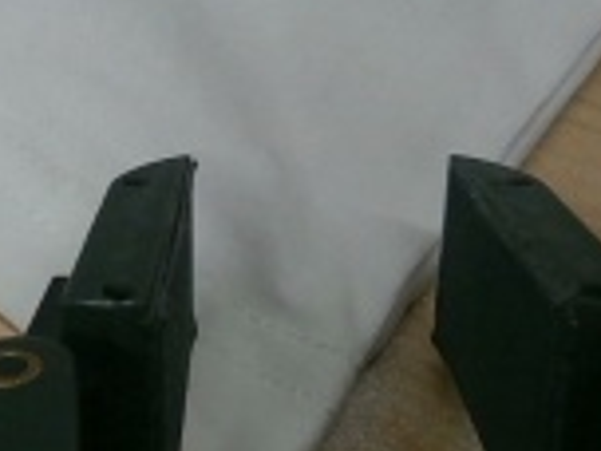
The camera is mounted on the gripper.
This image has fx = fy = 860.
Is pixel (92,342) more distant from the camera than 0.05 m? yes
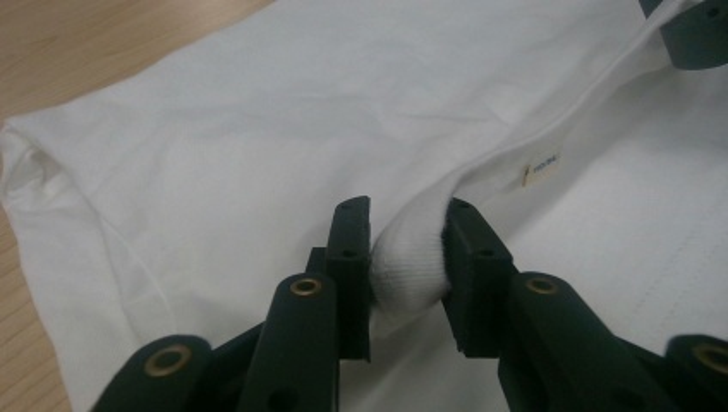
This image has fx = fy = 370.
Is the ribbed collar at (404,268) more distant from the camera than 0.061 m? yes
